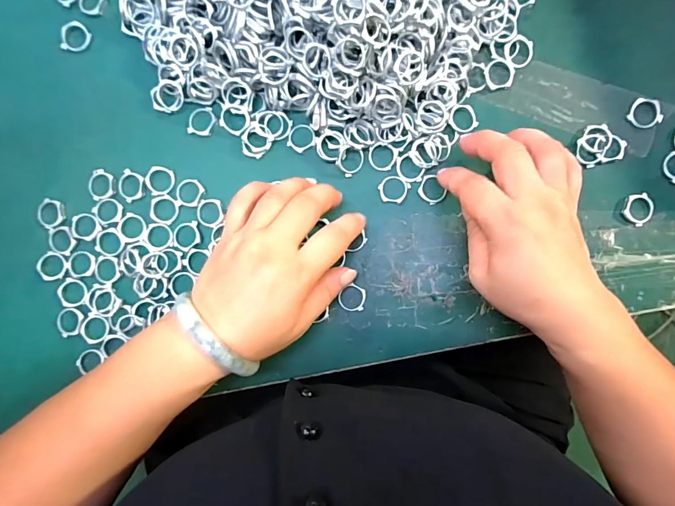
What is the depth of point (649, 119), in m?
0.281
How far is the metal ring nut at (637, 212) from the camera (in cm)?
28.5
